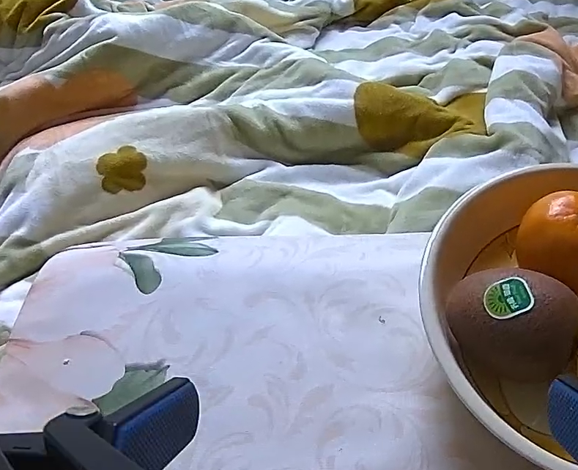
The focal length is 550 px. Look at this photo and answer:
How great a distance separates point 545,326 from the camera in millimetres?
200

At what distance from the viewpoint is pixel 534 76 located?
0.662 meters

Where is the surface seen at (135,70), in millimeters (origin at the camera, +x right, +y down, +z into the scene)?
(-233, -242, 768)

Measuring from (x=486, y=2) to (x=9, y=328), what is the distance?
95.8cm

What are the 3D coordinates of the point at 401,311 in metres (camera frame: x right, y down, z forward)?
(0.056, 0.038, 0.269)

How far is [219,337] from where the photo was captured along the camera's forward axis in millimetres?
271

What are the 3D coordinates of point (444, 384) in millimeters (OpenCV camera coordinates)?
(70, 68, 236)

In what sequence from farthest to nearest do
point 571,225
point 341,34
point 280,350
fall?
1. point 341,34
2. point 280,350
3. point 571,225

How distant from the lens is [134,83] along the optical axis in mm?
774

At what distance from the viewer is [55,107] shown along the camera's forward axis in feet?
2.431

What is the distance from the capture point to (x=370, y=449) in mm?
219

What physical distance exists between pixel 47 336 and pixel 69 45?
64.0cm

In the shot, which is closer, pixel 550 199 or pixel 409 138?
pixel 550 199

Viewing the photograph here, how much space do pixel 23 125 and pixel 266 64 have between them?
1.230 feet

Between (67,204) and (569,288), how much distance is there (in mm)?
562

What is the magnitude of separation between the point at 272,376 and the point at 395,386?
5.7 cm

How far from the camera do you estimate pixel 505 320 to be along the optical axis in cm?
20.6

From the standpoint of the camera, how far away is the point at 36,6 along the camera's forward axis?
819 mm

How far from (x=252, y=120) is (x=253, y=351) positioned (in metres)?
0.453

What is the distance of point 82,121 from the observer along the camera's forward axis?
2.393 ft

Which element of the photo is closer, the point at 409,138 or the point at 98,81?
the point at 409,138

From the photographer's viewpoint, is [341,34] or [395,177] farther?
[341,34]

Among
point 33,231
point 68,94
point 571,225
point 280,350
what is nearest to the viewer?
point 571,225
